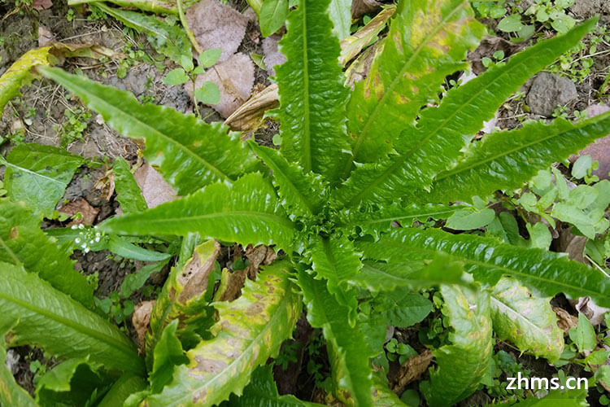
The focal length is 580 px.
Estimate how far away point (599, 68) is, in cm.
53.0
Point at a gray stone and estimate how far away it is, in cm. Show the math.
Pixel: (550, 94)
Endpoints: (527, 102), (574, 85)
Apparent size = sqrt((574 - 527)^2 + (102 - 85)^2) = 50 px
Physical size ≈ 4.6 cm
Depth = focal length * physical size / apparent size = 580 * 4.6 / 50 = 53.4 cm
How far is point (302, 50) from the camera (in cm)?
36.5
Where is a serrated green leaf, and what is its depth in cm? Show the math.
Pixel: (453, 130)
Endpoints: (348, 206), (592, 20)
Apparent size = sqrt((592 - 348)^2 + (206 - 20)^2) = 307 px
Physical size ≈ 20.4 cm
Depth = focal length * physical size / apparent size = 580 * 20.4 / 307 = 38.5 cm
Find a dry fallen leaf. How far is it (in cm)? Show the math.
Pixel: (229, 82)
Endpoints: (191, 96), (252, 62)
Apparent size = sqrt((252 - 191)^2 + (96 - 62)^2) = 70 px
Physical size ≈ 6.4 cm
Depth = focal length * physical size / apparent size = 580 * 6.4 / 70 = 53.0 cm
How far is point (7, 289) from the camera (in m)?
0.356
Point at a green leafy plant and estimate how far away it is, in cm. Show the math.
Pixel: (192, 73)
Endpoints: (181, 59), (220, 100)
Apparent size = sqrt((220 - 181)^2 + (100 - 59)^2) = 57 px
Physical size ≈ 4.9 cm
Depth = focal length * physical size / apparent size = 580 * 4.9 / 57 = 49.9 cm
